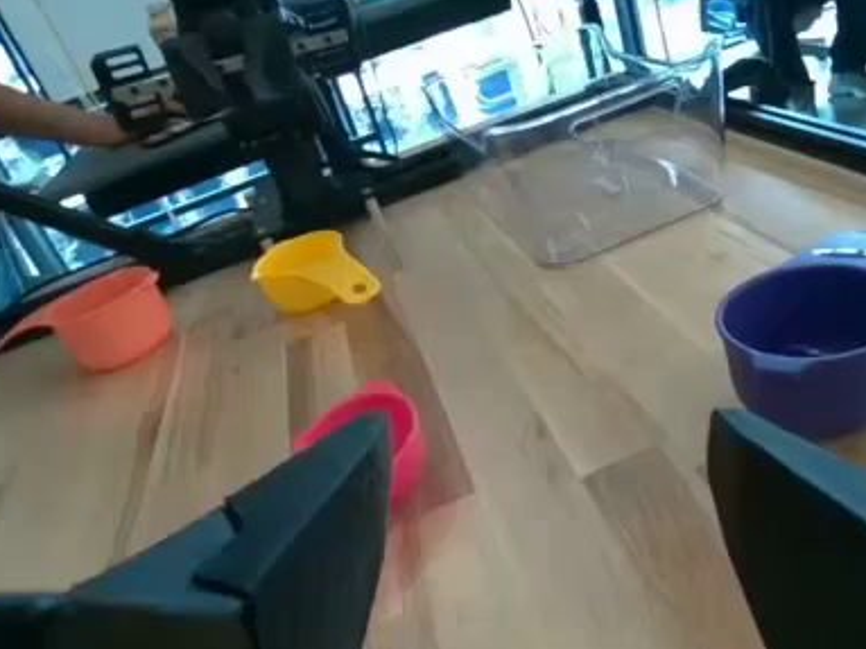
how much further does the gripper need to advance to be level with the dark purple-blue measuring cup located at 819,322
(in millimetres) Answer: 216
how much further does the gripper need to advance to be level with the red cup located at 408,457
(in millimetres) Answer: 194
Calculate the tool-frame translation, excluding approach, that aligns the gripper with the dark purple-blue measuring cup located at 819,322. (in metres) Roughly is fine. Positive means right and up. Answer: [+0.14, -0.06]
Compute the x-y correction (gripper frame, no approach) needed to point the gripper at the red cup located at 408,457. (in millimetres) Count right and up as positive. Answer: [-49, -122]
